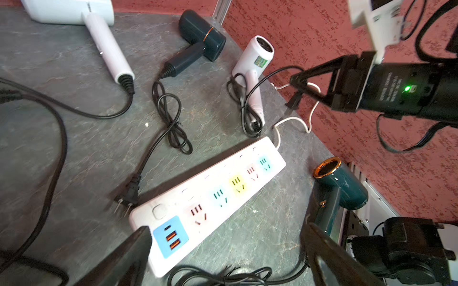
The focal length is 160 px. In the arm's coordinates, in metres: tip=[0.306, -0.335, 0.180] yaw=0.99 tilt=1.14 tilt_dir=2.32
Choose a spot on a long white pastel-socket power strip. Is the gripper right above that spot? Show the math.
Long white pastel-socket power strip: at (238, 184)
Going straight down, the gripper lands at: (175, 248)
Offset right in the image ~ 0.090 m
Offset up in the image ~ 0.091 m
Image right, in the arm's axes = (cos(yaw), sin(yaw)) = (cos(0.99), sin(0.99)) = (0.549, 0.836)
Image up, in the arm's axes = (-sin(yaw), cos(yaw)) = (-0.836, 0.549)
Move = offset right * image right + offset up * image up = 0.090 * (0.549, 0.836) + 0.091 * (-0.836, 0.549) = (-0.027, 0.125) m
Goal = tip + move = (0.306, -0.335) + (-0.027, 0.125) = (0.279, -0.210) m
Length of the move = sqrt((-0.027)**2 + 0.125**2) = 0.128 m
Lined up (within 0.02 m)? 0.128 >= 0.02, so no
